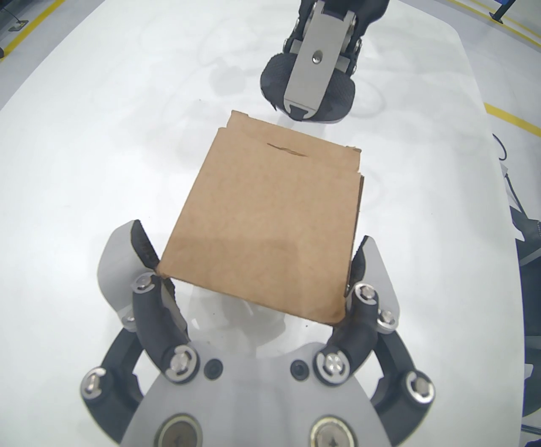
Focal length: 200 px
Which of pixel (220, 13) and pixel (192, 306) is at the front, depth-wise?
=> I'd say pixel (192, 306).
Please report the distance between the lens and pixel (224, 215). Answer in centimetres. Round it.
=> Maybe 9 cm.
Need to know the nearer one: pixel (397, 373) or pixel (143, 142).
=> It looks like pixel (397, 373) is nearer.
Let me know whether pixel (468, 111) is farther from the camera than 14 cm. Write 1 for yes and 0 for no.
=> 1
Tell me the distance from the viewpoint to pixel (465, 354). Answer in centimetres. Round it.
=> Approximately 16 cm.
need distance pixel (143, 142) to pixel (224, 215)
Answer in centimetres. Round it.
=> I'd say 16 cm.
